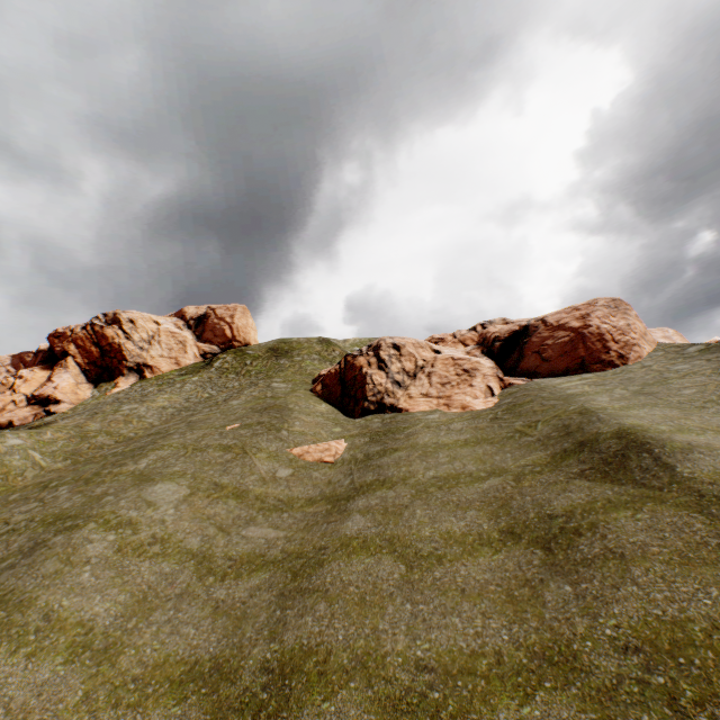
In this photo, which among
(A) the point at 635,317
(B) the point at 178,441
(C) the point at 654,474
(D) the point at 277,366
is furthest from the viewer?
(D) the point at 277,366

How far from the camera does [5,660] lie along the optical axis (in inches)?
301

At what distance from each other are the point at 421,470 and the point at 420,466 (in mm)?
425

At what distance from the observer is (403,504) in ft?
36.3

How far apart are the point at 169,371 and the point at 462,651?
49265 millimetres

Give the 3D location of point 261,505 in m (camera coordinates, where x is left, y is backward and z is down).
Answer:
(3.77, -13.79, 5.58)

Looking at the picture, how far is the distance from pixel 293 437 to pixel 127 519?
8.77 meters

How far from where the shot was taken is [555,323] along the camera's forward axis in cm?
2536

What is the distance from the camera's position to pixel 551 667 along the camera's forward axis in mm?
5355

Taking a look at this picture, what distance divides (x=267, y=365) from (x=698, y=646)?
41.1 meters

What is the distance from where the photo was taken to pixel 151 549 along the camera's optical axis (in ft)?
37.0

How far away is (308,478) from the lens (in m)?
15.5

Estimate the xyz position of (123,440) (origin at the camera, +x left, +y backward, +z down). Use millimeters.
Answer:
(16528, -25125, 5614)

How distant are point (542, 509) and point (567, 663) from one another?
3920mm

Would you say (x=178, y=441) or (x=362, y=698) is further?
(x=178, y=441)

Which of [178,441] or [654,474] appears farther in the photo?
[178,441]

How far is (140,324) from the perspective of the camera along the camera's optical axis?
50.1 meters

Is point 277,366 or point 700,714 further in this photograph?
point 277,366

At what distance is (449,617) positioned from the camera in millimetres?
6754

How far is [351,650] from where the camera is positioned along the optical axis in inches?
259

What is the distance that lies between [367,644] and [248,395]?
90.8 ft

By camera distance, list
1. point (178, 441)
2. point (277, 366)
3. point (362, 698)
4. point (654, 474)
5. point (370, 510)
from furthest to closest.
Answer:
point (277, 366) > point (178, 441) > point (370, 510) > point (654, 474) > point (362, 698)

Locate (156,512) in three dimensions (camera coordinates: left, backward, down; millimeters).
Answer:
(7395, -13109, 5551)
